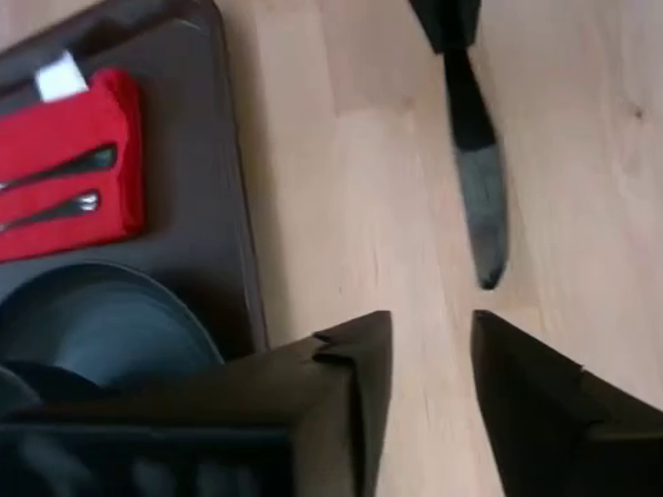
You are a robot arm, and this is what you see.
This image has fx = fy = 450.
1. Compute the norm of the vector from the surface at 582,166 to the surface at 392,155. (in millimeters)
100
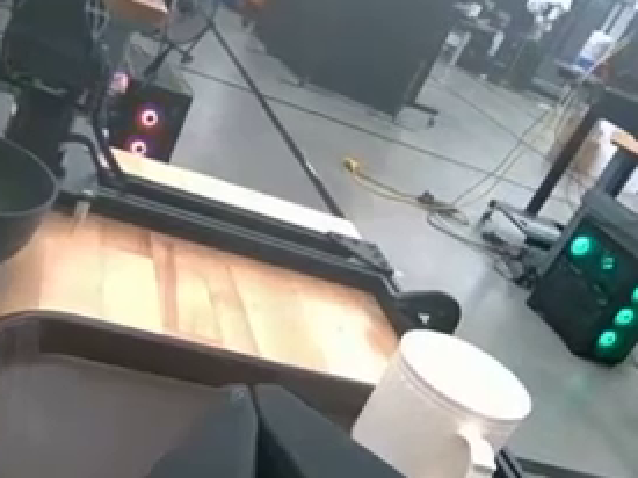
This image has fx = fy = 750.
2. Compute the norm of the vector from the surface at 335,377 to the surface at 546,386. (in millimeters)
3154
